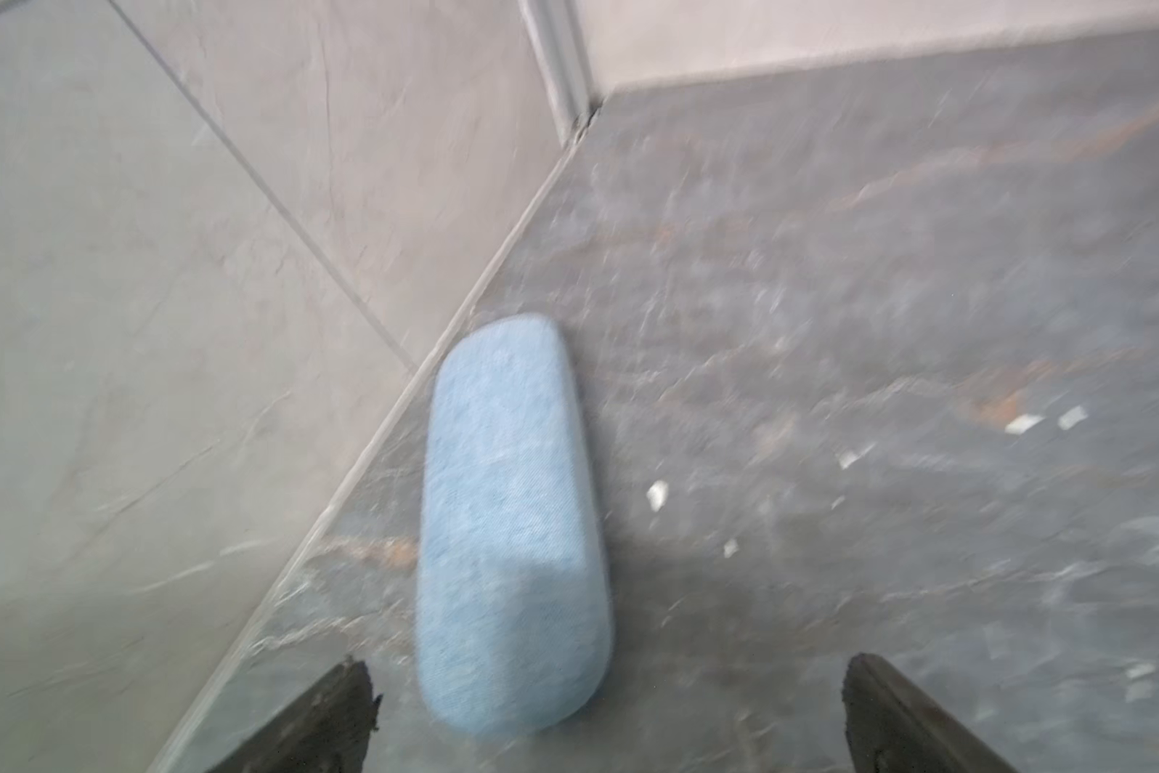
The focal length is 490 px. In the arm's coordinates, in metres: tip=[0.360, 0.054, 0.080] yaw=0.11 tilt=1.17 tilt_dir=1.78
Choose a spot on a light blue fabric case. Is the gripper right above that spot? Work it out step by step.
Light blue fabric case: at (515, 633)
Going straight down, the gripper lands at: (664, 746)
Error right in the image ≈ -0.038 m
Error up in the image ≈ 0.025 m
Image right, in the arm's axes = (cos(yaw), sin(yaw)) = (cos(0.11), sin(0.11)) = (0.994, 0.110)
Image up, in the arm's axes = (-sin(yaw), cos(yaw)) = (-0.110, 0.994)
Move = error right * image right + error up * image up = -0.038 * (0.994, 0.110) + 0.025 * (-0.110, 0.994) = (-0.041, 0.021) m
New position = tip + move = (0.360, 0.054) + (-0.041, 0.021) = (0.319, 0.075) m
Length of the move = sqrt((-0.041)^2 + 0.021^2) = 0.046 m
Lined up (within 0.02 m)? 0.046 >= 0.02, so no
